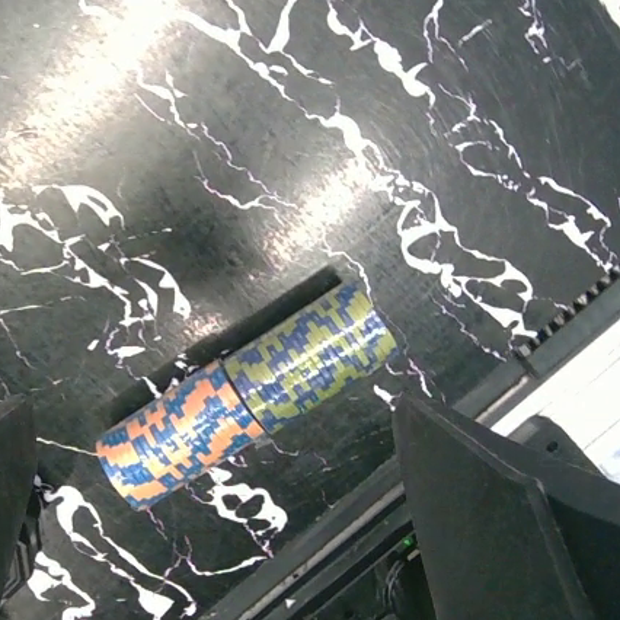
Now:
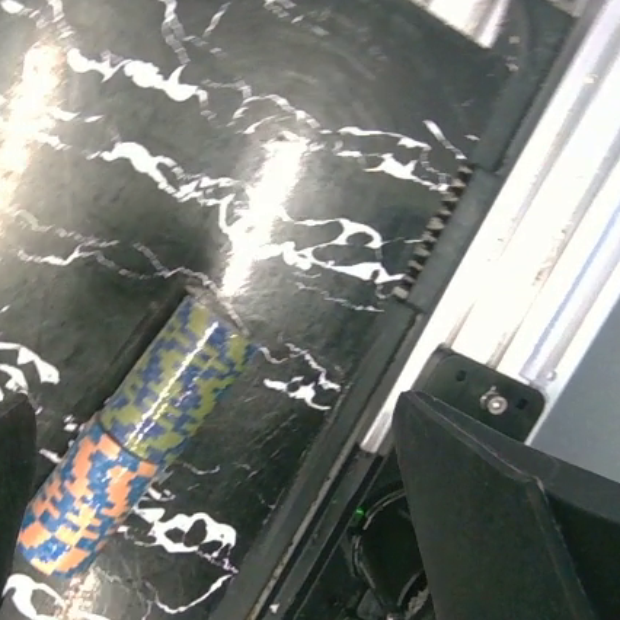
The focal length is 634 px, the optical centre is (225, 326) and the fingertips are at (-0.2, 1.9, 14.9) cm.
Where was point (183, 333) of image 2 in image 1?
[339, 314]
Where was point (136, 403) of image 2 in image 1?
[269, 364]
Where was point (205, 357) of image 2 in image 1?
[351, 344]
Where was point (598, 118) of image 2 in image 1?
out of view
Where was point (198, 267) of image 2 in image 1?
[359, 257]
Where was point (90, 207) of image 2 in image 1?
[287, 164]
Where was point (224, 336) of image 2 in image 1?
[375, 331]
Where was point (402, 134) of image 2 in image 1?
[592, 203]
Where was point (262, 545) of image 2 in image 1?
[301, 539]
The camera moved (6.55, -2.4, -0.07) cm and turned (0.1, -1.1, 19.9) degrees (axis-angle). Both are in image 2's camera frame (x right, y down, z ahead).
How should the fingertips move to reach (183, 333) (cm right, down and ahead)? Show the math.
Same point in image 1: (339, 314)
Lens distortion: small
With the camera's turn undone = (339, 314) rotated by (-0.1, 1.1, -19.9) degrees = (341, 275)
Disparity in x = 341 − 183 = 158 px
Pixels from centre = 341 − 225 = 116 px
Depth = (focal length × move right − pixels from centre × move ahead) ÷ disparity = (634 × 6.55 − 116 × (-0.07)) ÷ 158 = (4152.7 − (-8.12)) ÷ 158 = 4160.82 ÷ 158 = 26.3 cm
Right of the camera = (x − centre x) × depth ÷ focal length = (183 − 225) × 26.3 ÷ 634 = -1.7 cm
Down from the camera = (y − centre y) × depth ÷ focal length = (333 − 326) × 26.3 ÷ 634 = 0.3 cm
From the fingertips = (right, down, depth) − fingertips = (-1.7, 0.3, 26.3) − (-0.2, 1.9, 14.9) = (-1.5, -1.6, 11.4) cm
Between the fingers? no
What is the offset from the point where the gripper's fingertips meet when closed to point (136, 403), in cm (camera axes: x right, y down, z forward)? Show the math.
Same point in image 1: (269, 364)
Lens distortion: small
With the camera's turn undone = (269, 364) rotated by (-0.1, 1.1, -19.9) degrees = (292, 346)
Disparity in x = 292 − 136 = 156 px
Pixels from centre = 292 − 225 = 67 px
Depth = (focal length × move right − pixels from centre × move ahead) ÷ disparity = (634 × 6.55 − 67 × (-0.07)) ÷ 156 = (4152.7 − (-4.69)) ÷ 156 = 4157.39 ÷ 156 = 26.6 cm
Right of the camera = (x − centre x) × depth ÷ focal length = (136 − 225) × 26.6 ÷ 634 = -3.7 cm
Down from the camera = (y − centre y) × depth ÷ focal length = (403 − 326) × 26.6 ÷ 634 = 3.2 cm
From the fingertips = (right, down, depth) − fingertips = (-3.7, 3.2, 26.6) − (-0.2, 1.9, 14.9) = (-3.5, 1.3, 11.7) cm
Between the fingers? no
